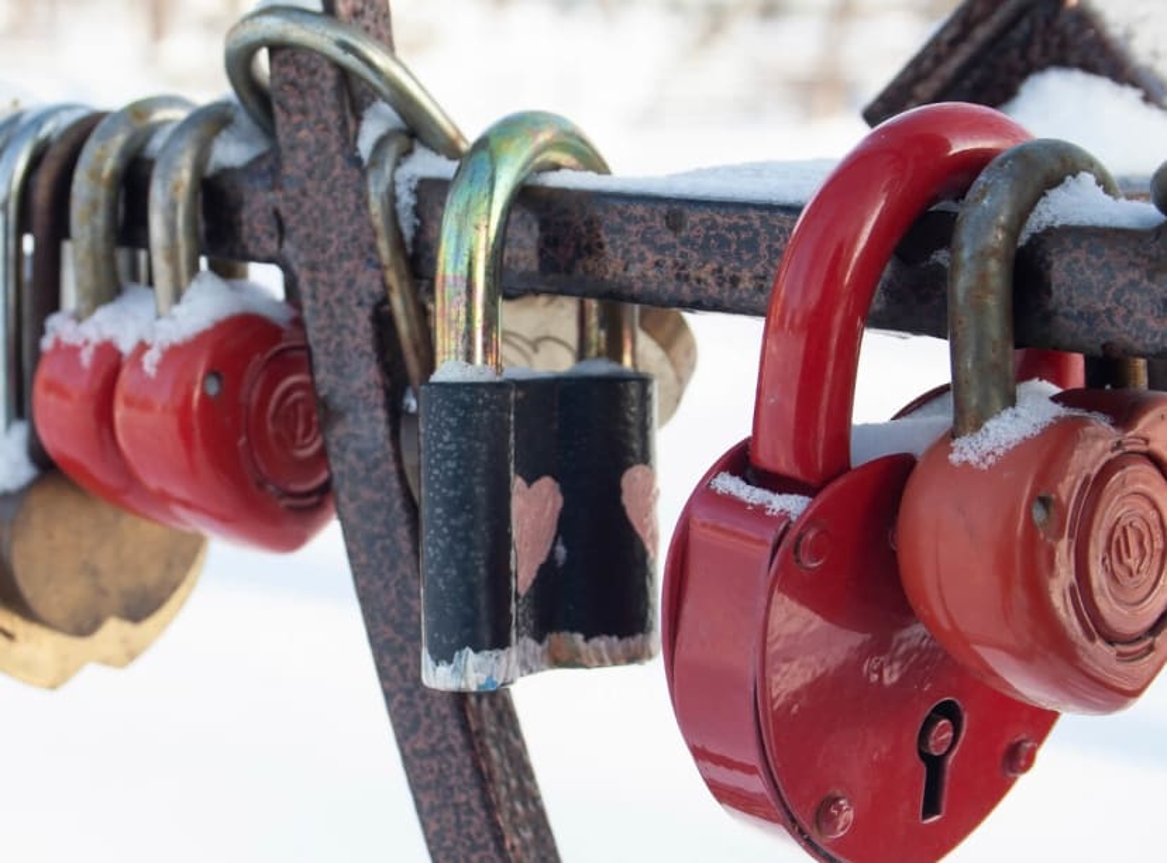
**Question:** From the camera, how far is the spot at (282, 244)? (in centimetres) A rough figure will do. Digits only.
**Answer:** 54

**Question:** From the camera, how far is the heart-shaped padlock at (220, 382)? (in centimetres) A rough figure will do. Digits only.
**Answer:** 56

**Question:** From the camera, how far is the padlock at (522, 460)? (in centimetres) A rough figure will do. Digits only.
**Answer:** 48

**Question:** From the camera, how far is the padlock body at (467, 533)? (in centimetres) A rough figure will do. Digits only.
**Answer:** 46

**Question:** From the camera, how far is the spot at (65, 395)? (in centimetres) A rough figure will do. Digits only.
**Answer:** 59

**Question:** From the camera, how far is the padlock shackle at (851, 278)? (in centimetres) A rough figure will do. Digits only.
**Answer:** 40

